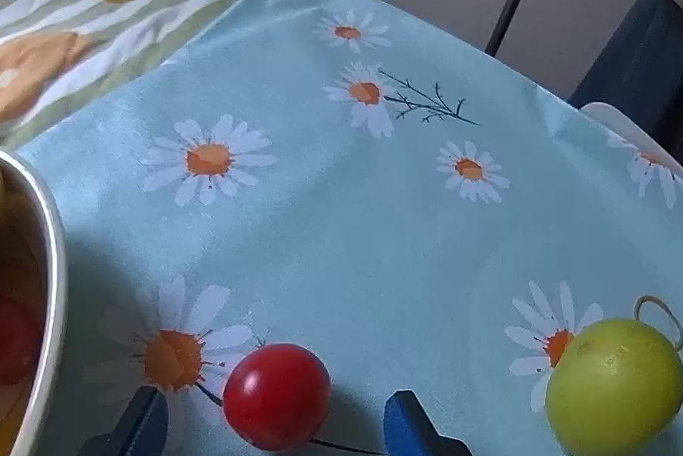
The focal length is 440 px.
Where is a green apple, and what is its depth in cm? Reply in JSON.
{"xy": [616, 387], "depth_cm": 9.9}
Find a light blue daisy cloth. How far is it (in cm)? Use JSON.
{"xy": [330, 177], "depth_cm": 19.2}
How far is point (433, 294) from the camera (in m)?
0.162
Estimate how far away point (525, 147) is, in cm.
20.8
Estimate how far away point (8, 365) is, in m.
0.121
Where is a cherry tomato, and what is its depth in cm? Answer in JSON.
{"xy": [278, 390], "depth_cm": 11.9}
